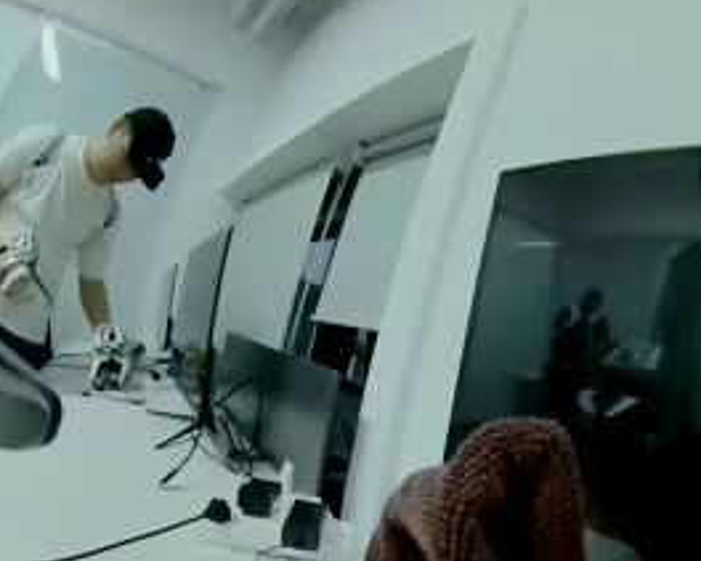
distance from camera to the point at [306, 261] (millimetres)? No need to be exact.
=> I'd estimate 1651 millimeters.
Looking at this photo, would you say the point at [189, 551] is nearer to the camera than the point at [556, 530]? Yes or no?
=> No
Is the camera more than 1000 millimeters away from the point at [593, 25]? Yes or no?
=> No
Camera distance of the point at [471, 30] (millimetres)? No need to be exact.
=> Estimated at 922 millimeters.
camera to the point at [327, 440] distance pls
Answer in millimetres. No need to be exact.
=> It's about 680 millimeters away.
